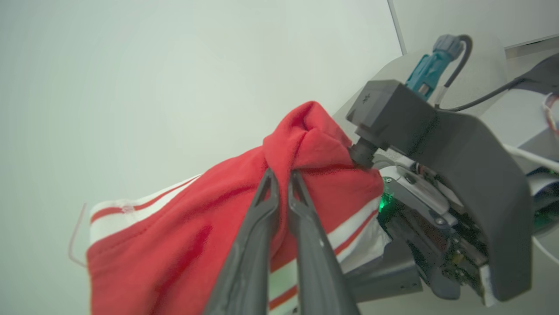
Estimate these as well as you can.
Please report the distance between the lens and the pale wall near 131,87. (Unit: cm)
Looks like 49.0 centimeters.
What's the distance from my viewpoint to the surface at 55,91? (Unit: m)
Approximately 0.391 meters.
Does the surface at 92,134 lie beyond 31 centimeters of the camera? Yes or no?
yes
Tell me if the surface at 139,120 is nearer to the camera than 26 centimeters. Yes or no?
no
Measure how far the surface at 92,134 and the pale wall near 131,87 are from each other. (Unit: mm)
approx 139 millimeters
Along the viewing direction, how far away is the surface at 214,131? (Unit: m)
0.627 meters, roughly.
